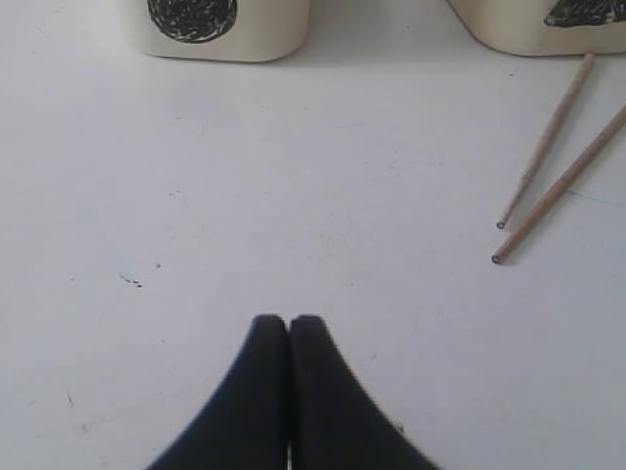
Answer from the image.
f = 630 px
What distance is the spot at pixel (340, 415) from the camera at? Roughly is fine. 8 centimeters
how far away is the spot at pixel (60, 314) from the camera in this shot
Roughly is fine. 31 centimeters
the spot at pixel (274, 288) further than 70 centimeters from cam no
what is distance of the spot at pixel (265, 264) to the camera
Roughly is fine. 34 centimeters
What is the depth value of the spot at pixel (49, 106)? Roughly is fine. 44 centimeters
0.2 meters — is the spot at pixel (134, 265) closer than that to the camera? no
